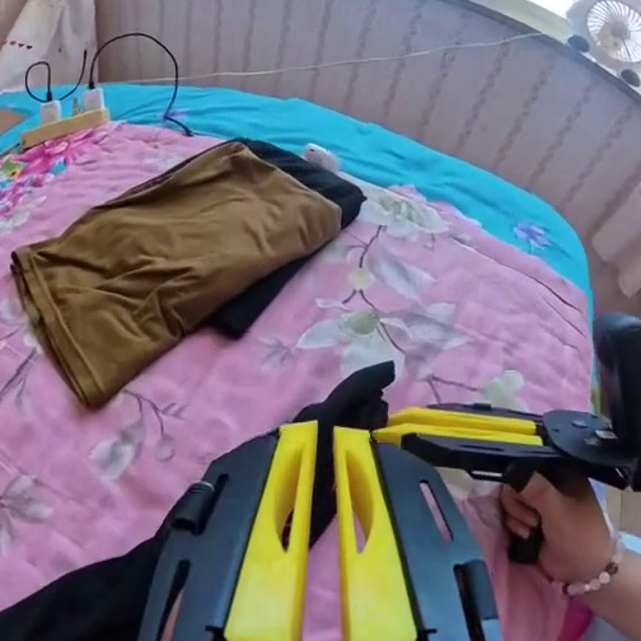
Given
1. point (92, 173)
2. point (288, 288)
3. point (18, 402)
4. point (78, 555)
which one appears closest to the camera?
point (78, 555)

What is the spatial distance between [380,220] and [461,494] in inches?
14.49

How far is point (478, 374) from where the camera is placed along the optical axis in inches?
13.80

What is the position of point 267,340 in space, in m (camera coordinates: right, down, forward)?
(-0.050, 0.018, 0.342)

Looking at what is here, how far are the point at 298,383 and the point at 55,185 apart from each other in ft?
1.78

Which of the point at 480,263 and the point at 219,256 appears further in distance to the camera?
the point at 480,263

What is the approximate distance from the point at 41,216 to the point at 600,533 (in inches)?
28.50

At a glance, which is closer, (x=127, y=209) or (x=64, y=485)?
(x=64, y=485)

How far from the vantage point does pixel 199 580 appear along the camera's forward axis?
0.06 meters

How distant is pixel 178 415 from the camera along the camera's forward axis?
11.08 inches

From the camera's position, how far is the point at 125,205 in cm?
39.7

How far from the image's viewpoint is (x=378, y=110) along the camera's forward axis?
3.875 ft

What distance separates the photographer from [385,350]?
13.84 inches

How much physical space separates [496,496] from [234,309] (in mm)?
301

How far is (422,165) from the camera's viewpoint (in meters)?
0.63

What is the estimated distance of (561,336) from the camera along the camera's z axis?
1.345ft

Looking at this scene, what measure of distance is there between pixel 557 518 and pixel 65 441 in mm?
390

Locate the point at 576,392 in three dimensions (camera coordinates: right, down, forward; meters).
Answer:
(0.306, 0.067, 0.355)

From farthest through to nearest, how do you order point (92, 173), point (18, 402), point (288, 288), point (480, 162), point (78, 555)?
point (480, 162), point (92, 173), point (288, 288), point (18, 402), point (78, 555)

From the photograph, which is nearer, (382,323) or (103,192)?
(382,323)

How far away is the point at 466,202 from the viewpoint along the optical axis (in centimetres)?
58.4

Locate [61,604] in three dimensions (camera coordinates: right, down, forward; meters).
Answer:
(-0.191, 0.182, 0.157)

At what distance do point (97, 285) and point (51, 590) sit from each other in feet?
0.94
